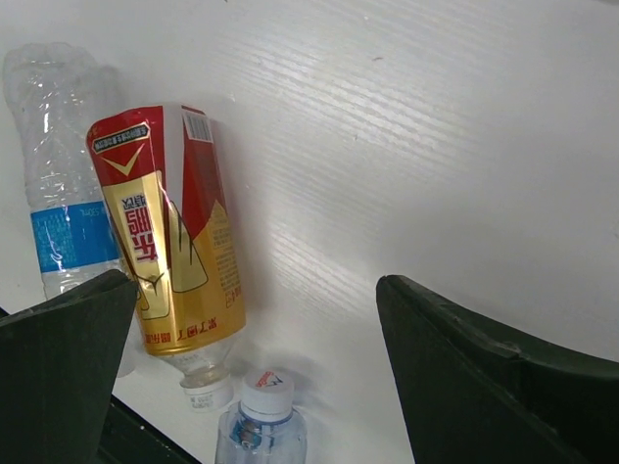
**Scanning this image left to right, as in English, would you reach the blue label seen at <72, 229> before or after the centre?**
Before

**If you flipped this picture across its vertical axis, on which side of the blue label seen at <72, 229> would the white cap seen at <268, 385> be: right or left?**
Left

